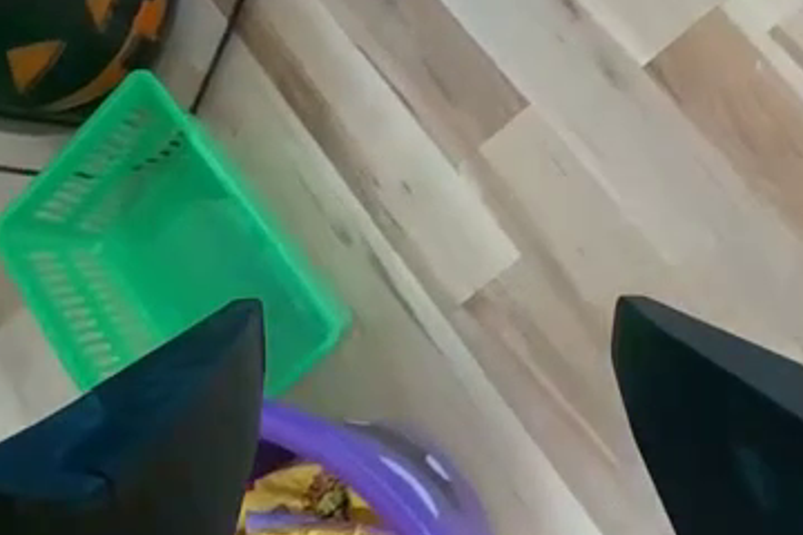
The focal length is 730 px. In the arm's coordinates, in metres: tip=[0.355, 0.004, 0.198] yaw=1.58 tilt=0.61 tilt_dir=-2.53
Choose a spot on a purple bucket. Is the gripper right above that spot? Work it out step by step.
Purple bucket: at (407, 482)
Going straight down, the gripper lands at: (593, 312)
Error right in the image ≈ -0.035 m
Error up in the image ≈ -0.043 m
Image right, in the arm's axes = (cos(yaw), sin(yaw)) = (cos(1.58), sin(1.58)) = (-0.009, 1.000)
Image up, in the arm's axes = (-sin(yaw), cos(yaw)) = (-1.000, -0.009)
Move = error right × image right + error up × image up = -0.035 × (-0.009, 1.000) + (-0.043) × (-1.000, -0.009) = (0.043, -0.035) m
New position = tip + move = (0.355, 0.004) + (0.043, -0.035) = (0.398, -0.031) m
Length of the move = √(0.043² + (-0.035)²) = 0.055 m
Lined up (within 0.02 m)? 0.055 ≥ 0.02, so no
